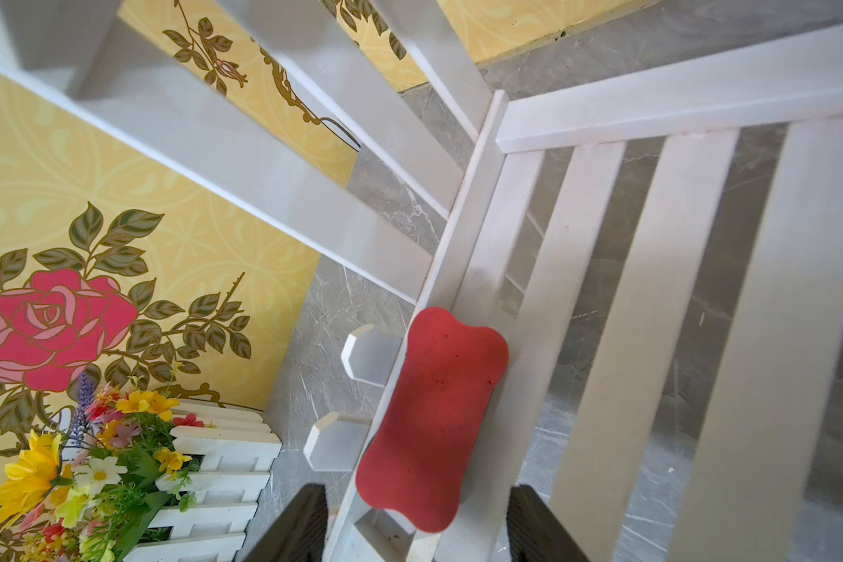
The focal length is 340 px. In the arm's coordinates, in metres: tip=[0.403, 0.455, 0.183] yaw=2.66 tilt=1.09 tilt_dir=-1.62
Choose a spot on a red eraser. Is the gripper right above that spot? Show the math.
Red eraser: at (415, 461)
Going straight down, the gripper lands at: (486, 501)
Offset right in the image ≈ -0.015 m
Offset up in the image ≈ 0.011 m
Image right, in the arm's axes = (cos(yaw), sin(yaw)) = (cos(2.66), sin(2.66)) = (-0.886, 0.463)
Image up, in the arm's axes = (-sin(yaw), cos(yaw)) = (-0.463, -0.886)
Move = offset right · image right + offset up · image up = -0.015 · (-0.886, 0.463) + 0.011 · (-0.463, -0.886) = (0.008, -0.017) m
New position = tip + move = (0.403, 0.455) + (0.008, -0.017) = (0.411, 0.438) m
Distance to move = √(0.008² + (-0.017)²) = 0.019 m
Lined up (within 0.02 m)? 0.019 < 0.02, so yes
